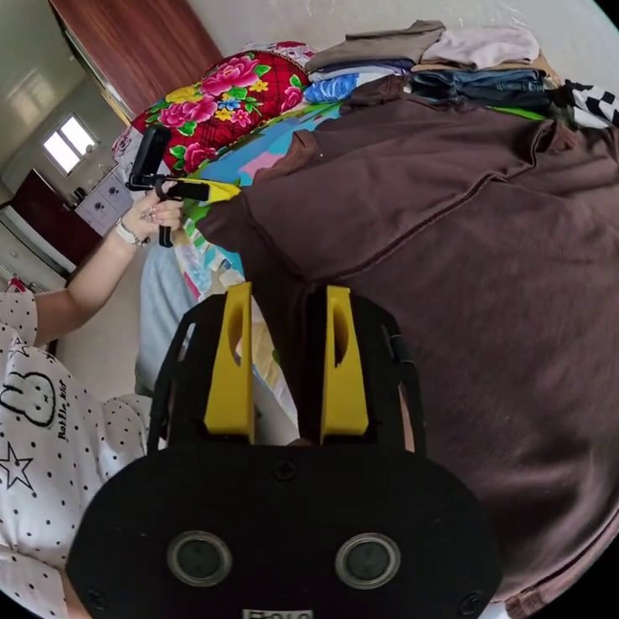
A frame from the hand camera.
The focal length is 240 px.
Q: Is the surface at [154, 257] farther from the camera than the surface at [378, 466]?
A: Yes
Q: Is the surface at [260, 121] farther from the camera than the surface at [141, 411]?
A: Yes
Q: Is the surface at [462, 215] farther from the camera than the surface at [349, 89]?
A: No
Q: What's the distance from my viewpoint to the surface at [460, 255] (mm)? Number only.
A: 222
Q: Let me check the distance from the surface at [460, 255] to the surface at [260, 121]. Give it in mm. Number only.
A: 1092
